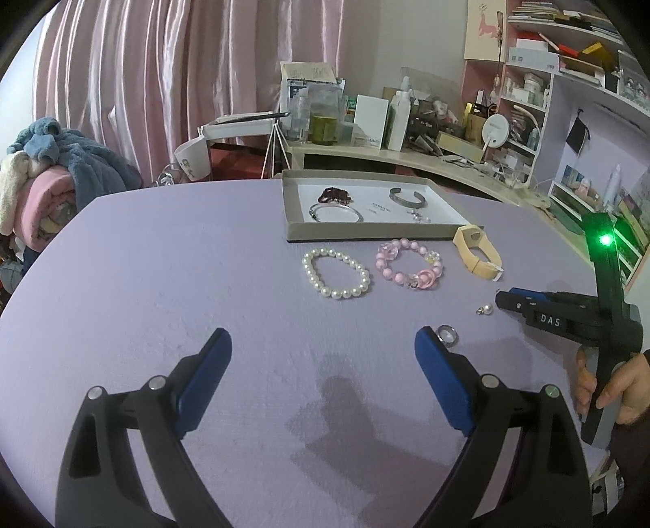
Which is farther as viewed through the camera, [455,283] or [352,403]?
[455,283]

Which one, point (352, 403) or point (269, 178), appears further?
point (269, 178)

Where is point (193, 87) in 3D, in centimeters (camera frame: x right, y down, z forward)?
(-52.3, -71.2, 70.6)

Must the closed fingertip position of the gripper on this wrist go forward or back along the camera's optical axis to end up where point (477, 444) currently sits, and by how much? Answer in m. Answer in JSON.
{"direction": "back", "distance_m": 0.088}

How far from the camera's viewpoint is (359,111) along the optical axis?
723 mm

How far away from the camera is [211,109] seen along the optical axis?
0.83 meters

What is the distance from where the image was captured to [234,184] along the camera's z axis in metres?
0.42

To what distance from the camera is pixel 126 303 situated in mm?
191

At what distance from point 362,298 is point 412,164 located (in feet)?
2.19

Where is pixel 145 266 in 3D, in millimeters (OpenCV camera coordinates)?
(-206, 2, 234)

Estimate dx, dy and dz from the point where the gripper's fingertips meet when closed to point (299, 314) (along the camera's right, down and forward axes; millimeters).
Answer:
(-21, 7, 79)

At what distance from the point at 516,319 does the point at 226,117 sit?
3.143 ft

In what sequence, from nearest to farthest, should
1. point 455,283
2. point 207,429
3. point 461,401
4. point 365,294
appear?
point 461,401, point 207,429, point 365,294, point 455,283

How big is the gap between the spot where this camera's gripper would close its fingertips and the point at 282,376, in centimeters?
6.3

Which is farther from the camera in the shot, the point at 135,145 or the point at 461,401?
the point at 135,145

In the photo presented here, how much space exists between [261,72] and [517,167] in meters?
1.18

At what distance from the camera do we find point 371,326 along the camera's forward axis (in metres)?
0.21

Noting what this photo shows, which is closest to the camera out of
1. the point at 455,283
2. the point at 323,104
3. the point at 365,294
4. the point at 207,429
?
the point at 207,429

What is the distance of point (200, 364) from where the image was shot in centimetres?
7.7

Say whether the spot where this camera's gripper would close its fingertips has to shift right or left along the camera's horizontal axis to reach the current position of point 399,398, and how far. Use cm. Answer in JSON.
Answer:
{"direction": "right", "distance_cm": 5.5}

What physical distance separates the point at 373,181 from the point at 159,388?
459 mm

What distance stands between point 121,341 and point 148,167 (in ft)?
3.48

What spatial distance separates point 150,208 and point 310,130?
22.08 inches

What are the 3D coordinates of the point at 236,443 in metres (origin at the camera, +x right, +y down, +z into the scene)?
(-0.055, 0.112, 0.120)

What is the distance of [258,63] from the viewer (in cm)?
75.2

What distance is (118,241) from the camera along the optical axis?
265mm

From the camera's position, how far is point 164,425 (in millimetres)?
47
